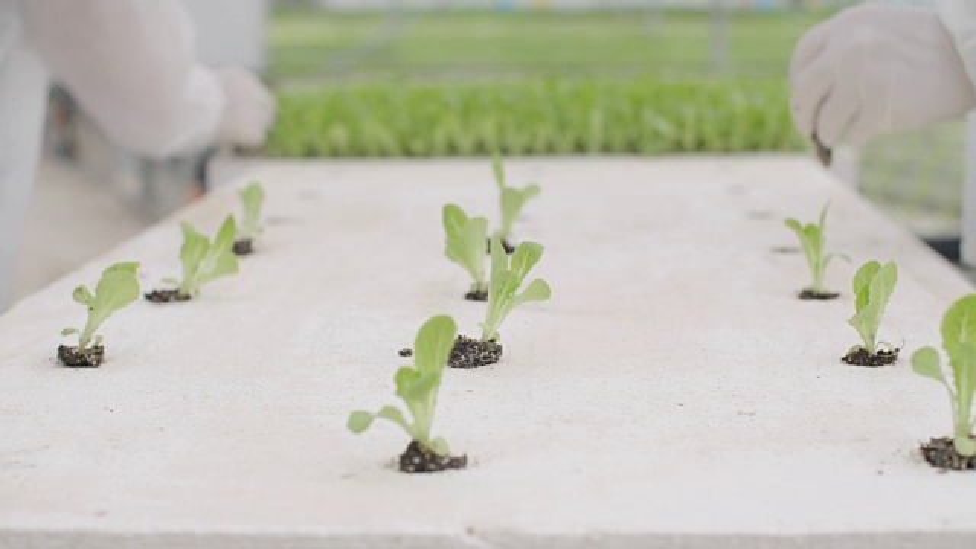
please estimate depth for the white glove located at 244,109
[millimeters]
2149
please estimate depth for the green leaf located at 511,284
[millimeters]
1094
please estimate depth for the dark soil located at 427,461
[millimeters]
934
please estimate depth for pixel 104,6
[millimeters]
1602
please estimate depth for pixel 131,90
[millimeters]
1684
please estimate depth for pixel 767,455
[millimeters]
948
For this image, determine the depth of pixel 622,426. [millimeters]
988
